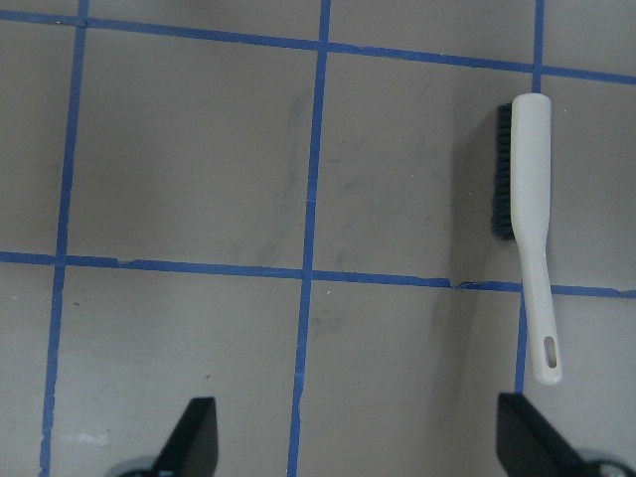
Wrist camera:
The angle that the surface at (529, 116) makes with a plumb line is 83°.
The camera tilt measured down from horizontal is 85°.
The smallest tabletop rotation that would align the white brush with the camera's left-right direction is 89°.
